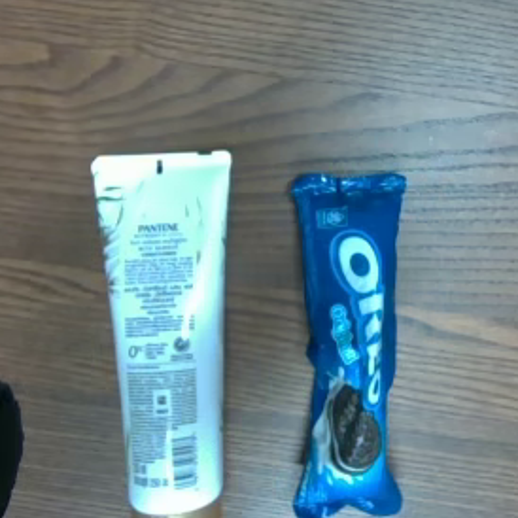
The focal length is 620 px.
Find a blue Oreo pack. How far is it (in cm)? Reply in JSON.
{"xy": [346, 207], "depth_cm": 32.8}
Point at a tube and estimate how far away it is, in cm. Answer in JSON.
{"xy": [163, 191], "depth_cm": 33.8}
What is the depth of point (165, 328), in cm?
32.3
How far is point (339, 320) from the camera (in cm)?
32.2
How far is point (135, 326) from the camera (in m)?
0.323
